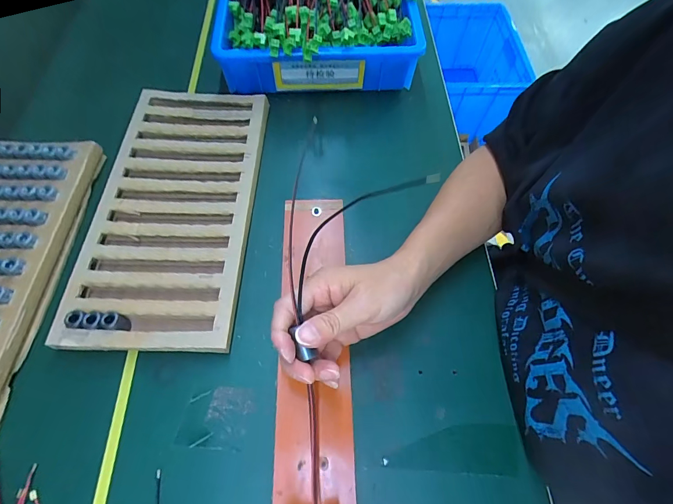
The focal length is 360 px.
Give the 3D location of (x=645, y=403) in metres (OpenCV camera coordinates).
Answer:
(0.175, 0.086, 0.204)

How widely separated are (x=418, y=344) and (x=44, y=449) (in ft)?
1.220

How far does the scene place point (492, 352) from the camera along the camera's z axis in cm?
38.3

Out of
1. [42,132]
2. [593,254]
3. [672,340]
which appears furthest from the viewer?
[42,132]

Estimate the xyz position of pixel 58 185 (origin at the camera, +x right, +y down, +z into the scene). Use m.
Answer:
(-0.335, -0.080, 0.434)

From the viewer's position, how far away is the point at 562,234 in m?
0.289

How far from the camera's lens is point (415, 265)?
33.5 cm

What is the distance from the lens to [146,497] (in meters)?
0.317

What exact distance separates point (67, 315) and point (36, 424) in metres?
0.104

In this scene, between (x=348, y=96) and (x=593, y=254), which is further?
(x=348, y=96)

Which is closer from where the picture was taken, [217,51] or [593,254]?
[593,254]

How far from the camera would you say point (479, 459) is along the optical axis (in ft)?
1.100

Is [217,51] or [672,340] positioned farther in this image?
[217,51]

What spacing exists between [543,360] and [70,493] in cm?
42.6

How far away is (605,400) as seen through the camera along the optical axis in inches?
8.98

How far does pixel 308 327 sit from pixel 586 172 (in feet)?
0.781

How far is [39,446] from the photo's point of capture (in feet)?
1.096

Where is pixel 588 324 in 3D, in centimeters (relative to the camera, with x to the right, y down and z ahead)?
(17.7, 5.1, 25.4)

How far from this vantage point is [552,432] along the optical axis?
0.921 feet

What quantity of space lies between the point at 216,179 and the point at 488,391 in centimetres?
39.9

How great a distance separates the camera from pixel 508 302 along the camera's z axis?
37.7cm

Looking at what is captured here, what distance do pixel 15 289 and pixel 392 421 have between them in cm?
40.8

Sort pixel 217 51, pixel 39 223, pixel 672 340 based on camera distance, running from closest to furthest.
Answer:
pixel 672 340
pixel 39 223
pixel 217 51
